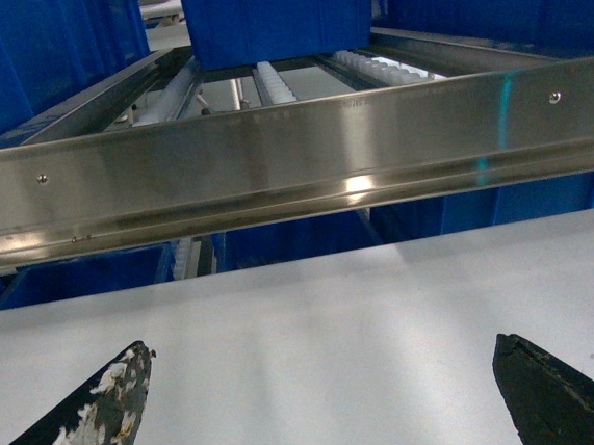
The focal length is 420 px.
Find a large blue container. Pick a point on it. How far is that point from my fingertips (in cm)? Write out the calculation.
Where the fingertips would meet: at (326, 352), depth ≈ 10.0 cm
Large blue container: at (232, 31), depth ≈ 73.7 cm
Forward = object depth - fingertip depth = 73.7 - 10.0 = 63.7 cm
Right of the fingertips ≈ -10.9 cm
Down from the fingertips ≈ -41.9 cm
Straight-line distance = sqrt(forward^2 + right^2 + down^2) = sqrt(63.7^2 + (-10.9)^2 + (-41.9)^2) = 77.0 cm
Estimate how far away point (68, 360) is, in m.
0.382
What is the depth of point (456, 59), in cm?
50.8
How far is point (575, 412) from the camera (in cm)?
7.3
